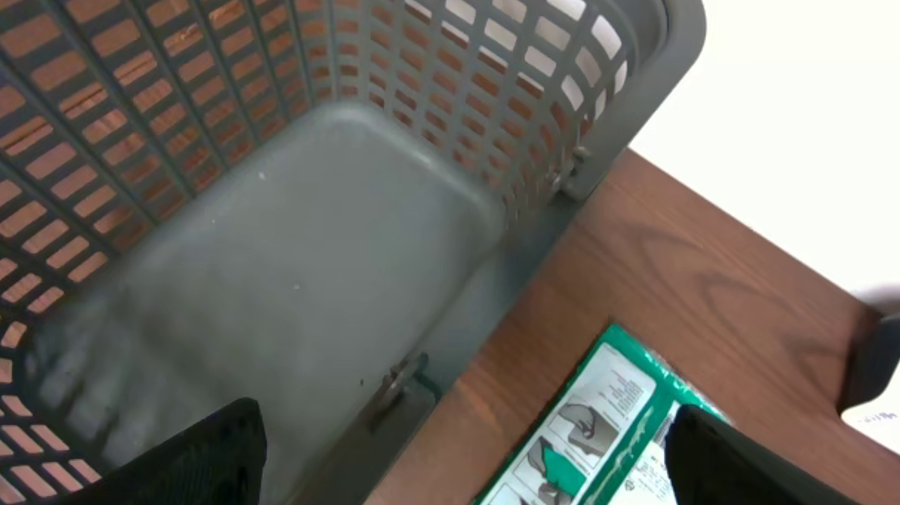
Relative to where the gripper currently aims, the green pack at (x=581, y=476) lies 9 cm to the right and 26 cm down.
Projected onto the approach axis, the distance from the fingertips to the green pack at (x=581, y=476) comes to 20 cm.
With the gripper as reference, the grey basket at (x=451, y=104) sits to the left.
The remaining forward travel before the fingers are even with the grey basket at (x=451, y=104) is 36 cm.
